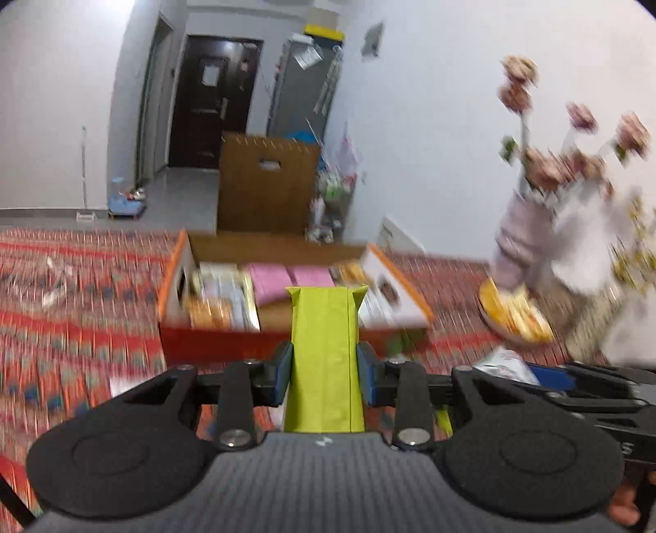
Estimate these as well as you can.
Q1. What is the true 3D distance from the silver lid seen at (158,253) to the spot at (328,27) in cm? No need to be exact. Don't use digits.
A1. No silver lid in this image

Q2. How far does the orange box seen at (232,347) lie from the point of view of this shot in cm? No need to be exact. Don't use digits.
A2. Thirty-one centimetres

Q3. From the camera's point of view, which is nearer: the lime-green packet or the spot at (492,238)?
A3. The lime-green packet

